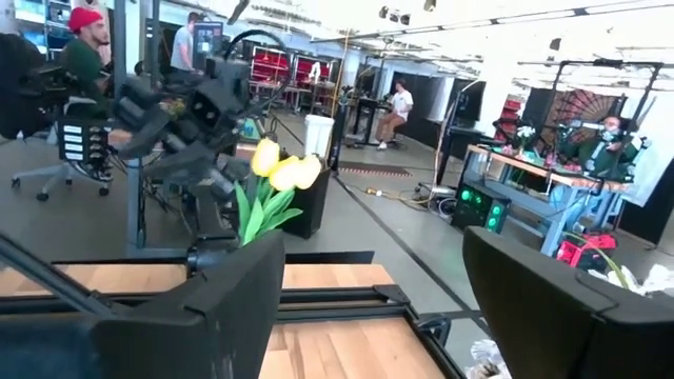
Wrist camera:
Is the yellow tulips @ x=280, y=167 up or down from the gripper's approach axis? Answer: down
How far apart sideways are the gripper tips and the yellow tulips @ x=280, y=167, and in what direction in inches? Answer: left by 3.2
